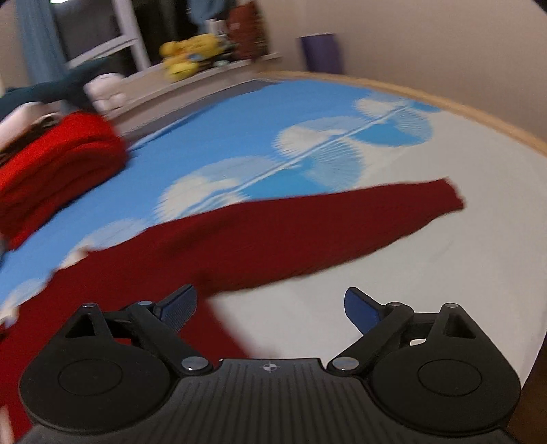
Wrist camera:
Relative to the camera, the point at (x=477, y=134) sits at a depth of 49.1 cm.
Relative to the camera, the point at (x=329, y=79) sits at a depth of 94.2 cm.
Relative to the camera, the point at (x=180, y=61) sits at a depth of 116.5 cm.
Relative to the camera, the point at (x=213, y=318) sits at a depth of 28.7 cm.
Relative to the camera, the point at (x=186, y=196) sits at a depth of 51.1 cm.
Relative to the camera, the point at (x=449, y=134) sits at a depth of 50.4 cm.
